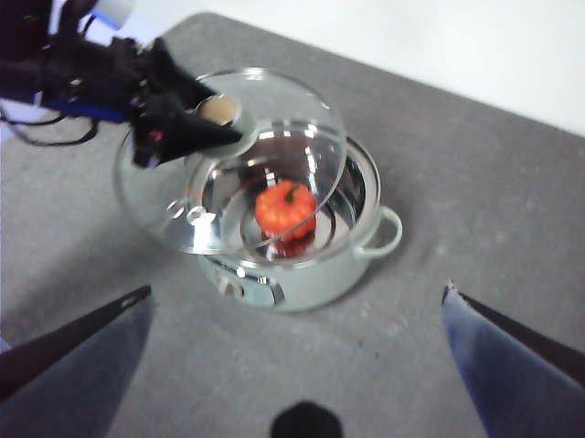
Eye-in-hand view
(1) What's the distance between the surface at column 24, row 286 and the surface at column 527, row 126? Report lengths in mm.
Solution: 849 millimetres
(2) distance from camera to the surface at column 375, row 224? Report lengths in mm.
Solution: 469 millimetres
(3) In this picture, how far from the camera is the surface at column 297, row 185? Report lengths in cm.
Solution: 55 centimetres
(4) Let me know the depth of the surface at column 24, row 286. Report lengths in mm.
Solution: 587 millimetres
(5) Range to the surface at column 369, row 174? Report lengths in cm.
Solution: 51 centimetres
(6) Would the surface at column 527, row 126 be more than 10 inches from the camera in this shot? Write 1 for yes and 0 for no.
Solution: 1
